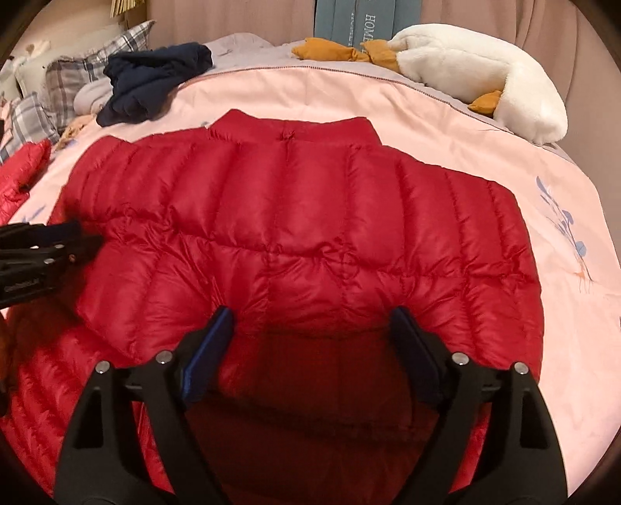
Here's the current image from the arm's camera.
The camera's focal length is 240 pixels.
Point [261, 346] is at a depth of 10 cm.
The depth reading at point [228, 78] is 35 cm.
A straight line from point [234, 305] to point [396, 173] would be 12 cm long.
